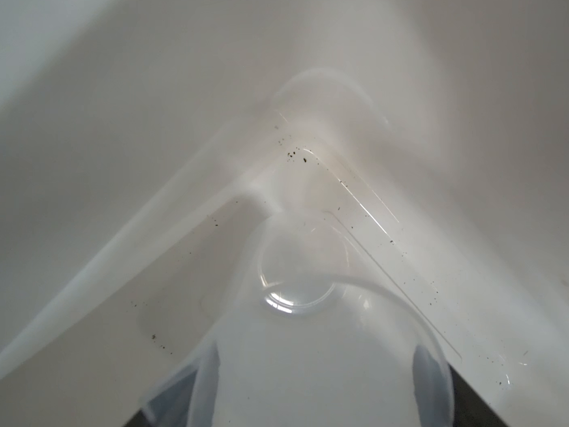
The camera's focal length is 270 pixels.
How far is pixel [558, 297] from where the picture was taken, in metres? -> It's 0.217 m away.
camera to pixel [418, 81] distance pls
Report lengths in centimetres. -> The camera is 20.1 cm from pixel [418, 81].
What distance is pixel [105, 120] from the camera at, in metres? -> Roughly 0.205 m.
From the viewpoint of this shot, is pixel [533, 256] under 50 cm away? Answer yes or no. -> Yes.
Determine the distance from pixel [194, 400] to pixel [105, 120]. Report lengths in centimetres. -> About 19.3 cm.
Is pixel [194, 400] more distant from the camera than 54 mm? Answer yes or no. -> Yes.
